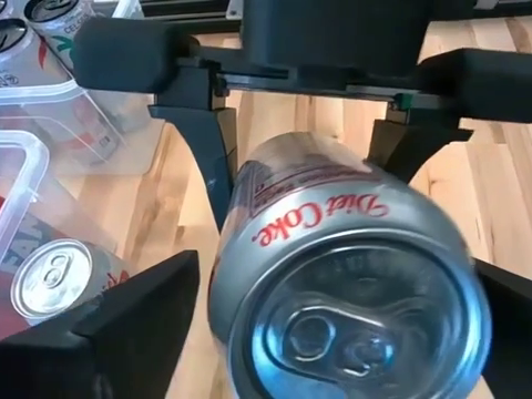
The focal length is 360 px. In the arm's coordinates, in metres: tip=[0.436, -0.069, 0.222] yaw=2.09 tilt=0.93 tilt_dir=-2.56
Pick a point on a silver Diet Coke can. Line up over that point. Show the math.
Silver Diet Coke can: pixel (353, 299)
Going straight down, the gripper lands at: (322, 265)
Offset right in the image ≈ 0.007 m
Offset up in the image ≈ -0.019 m
Image right, in the arm's axes = (cos(yaw), sin(yaw)) = (cos(2.09), sin(2.09)) = (-0.496, 0.868)
Image up, in the arm's axes = (-sin(yaw), cos(yaw)) = (-0.868, -0.496)
Move = offset right * image right + offset up * image up = 0.007 * (-0.496, 0.868) + (-0.019) * (-0.868, -0.496) = (0.013, 0.015) m
Target = tip + move = (0.436, -0.069) + (0.013, 0.015) = (0.449, -0.054) m
Length of the move = sqrt(0.013^2 + 0.015^2) = 0.01985 m
Already lined up (within 0.02 m)? 0.01985 < 0.02, so yes
